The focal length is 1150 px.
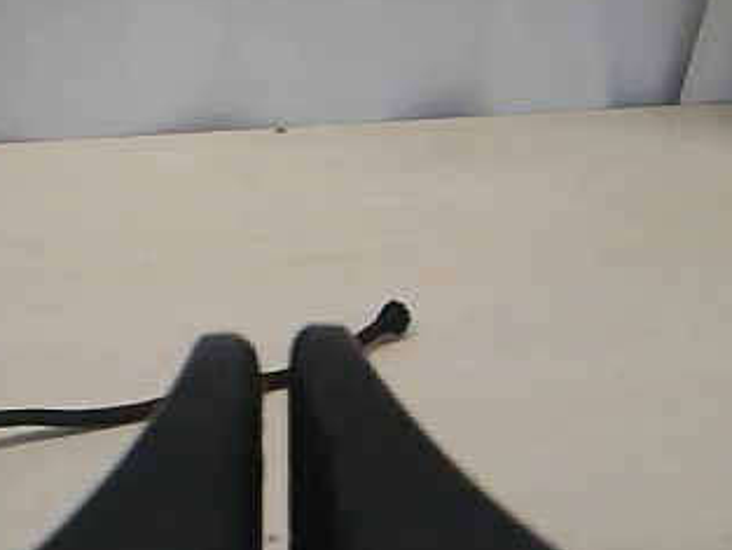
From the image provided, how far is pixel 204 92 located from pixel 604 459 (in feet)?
1.211

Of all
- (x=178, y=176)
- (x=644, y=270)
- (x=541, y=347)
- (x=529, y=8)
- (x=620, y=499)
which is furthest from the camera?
(x=529, y=8)

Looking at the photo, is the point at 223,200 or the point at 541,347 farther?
the point at 223,200

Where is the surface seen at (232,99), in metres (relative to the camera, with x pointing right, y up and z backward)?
(-0.086, 0.114, -0.740)

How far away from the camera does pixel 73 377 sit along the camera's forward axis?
503 mm

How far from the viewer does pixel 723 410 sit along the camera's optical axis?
51.6 centimetres

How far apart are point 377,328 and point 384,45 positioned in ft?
0.884

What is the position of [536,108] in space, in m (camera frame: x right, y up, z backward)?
(0.116, 0.114, -0.801)

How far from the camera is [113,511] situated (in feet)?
0.265

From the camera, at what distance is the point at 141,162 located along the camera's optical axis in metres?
0.697

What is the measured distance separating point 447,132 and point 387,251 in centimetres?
17.3

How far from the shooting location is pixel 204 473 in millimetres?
86

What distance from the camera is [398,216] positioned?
0.655 m

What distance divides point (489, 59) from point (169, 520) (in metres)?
0.716

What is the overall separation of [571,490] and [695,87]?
44.1 centimetres

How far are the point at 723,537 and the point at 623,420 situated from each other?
2.73 inches

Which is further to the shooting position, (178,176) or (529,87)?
(529,87)

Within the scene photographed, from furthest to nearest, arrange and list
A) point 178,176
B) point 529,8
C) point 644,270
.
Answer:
point 529,8 → point 178,176 → point 644,270

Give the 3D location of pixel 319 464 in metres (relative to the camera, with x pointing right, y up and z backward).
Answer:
(-0.004, -0.015, -0.093)

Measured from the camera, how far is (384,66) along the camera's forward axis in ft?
2.477

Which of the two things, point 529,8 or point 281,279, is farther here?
point 529,8

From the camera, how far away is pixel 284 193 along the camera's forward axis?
0.673 m

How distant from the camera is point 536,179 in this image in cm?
70.7
